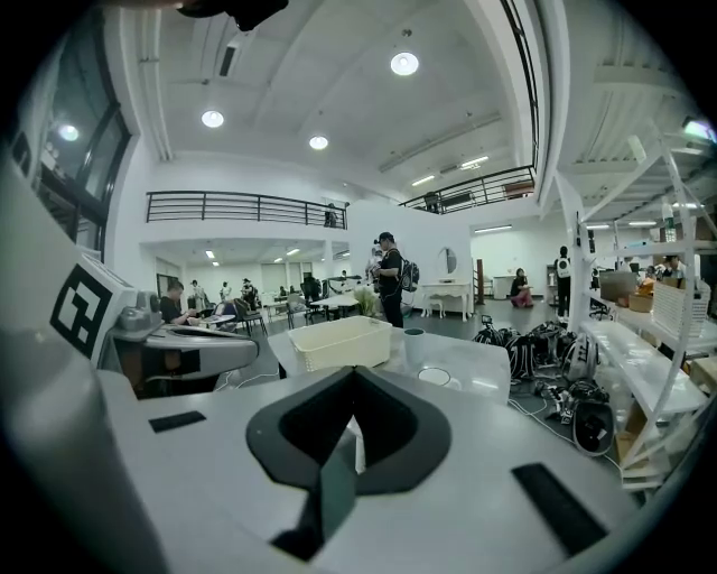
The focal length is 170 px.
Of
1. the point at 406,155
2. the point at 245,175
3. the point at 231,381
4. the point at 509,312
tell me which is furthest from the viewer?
the point at 406,155

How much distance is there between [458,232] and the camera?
3298 millimetres

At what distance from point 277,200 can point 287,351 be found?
5.20 metres

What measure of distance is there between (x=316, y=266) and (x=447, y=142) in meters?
7.01

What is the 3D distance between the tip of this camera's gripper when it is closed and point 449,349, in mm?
716

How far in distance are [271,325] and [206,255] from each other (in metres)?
3.56

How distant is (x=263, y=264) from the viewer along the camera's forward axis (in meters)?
6.47

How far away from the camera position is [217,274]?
220.22 inches

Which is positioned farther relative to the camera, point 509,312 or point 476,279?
point 476,279

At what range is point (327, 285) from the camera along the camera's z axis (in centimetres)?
473.7

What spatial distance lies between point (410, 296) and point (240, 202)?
206.04 inches

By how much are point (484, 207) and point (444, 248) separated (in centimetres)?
192.7

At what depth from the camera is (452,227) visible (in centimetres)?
339.2

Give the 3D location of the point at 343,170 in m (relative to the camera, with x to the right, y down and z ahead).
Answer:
(-0.593, -4.378, 5.784)

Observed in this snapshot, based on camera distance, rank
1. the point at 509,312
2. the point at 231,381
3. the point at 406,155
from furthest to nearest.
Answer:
1. the point at 406,155
2. the point at 509,312
3. the point at 231,381

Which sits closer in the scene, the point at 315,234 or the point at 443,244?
the point at 443,244

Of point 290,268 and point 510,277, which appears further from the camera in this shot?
point 290,268

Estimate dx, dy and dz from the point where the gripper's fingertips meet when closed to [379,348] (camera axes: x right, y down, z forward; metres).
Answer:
(0.082, 0.178, 0.488)

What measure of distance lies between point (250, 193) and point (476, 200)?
673.2cm

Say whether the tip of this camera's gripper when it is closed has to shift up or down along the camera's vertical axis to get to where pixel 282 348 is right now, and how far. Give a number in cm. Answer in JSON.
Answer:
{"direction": "down", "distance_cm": 28.2}

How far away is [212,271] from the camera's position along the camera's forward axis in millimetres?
5446

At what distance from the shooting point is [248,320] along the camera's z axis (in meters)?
3.07

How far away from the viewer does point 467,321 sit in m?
2.99

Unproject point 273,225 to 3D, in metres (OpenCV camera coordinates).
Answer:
(-2.409, -1.674, 4.376)

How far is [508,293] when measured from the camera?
4130 mm

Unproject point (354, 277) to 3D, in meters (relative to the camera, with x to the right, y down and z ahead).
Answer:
(-0.130, -0.225, 5.157)

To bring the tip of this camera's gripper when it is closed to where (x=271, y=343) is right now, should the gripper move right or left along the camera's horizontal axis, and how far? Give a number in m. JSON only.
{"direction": "left", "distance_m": 0.494}
